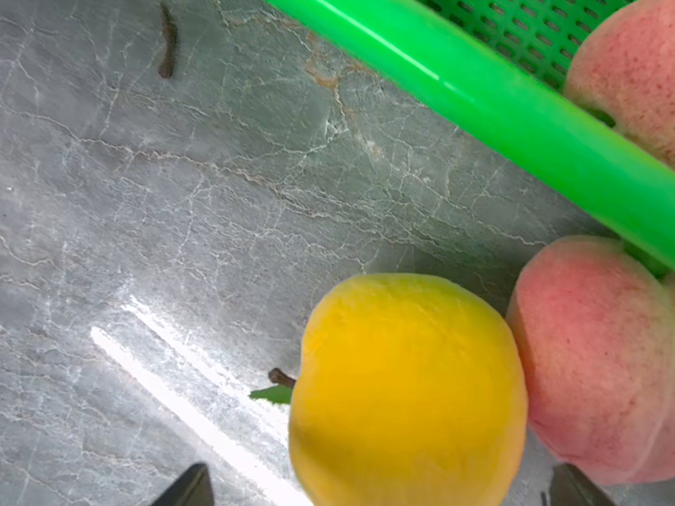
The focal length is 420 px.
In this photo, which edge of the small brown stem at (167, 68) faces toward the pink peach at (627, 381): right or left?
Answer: right
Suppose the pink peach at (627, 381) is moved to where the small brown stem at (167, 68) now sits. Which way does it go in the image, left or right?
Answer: left
